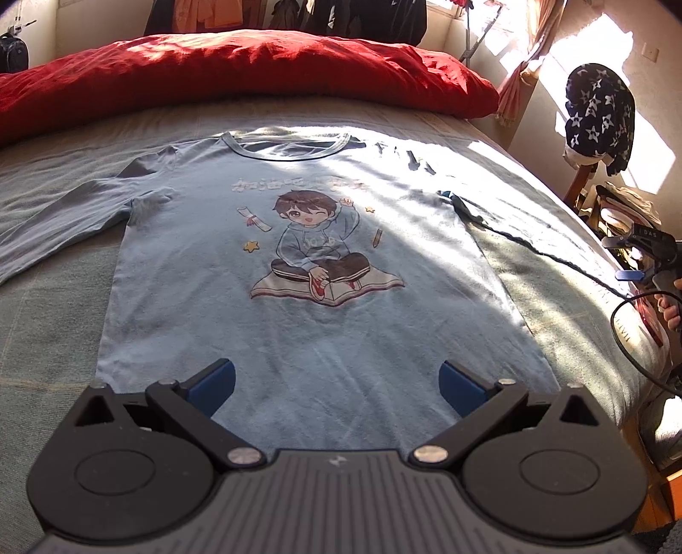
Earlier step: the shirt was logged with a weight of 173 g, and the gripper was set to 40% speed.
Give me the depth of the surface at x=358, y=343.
Around 23.0 cm.
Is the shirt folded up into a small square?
No, it's spread out.
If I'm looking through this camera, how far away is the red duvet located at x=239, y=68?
Around 53.3 cm.
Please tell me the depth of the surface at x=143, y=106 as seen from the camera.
Around 50.3 cm.
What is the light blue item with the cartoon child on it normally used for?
It is worn as clothing on the upper body.
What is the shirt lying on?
A bed with a bedspread.
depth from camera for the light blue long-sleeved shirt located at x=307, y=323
Around 23.5 cm.
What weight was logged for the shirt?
173 g
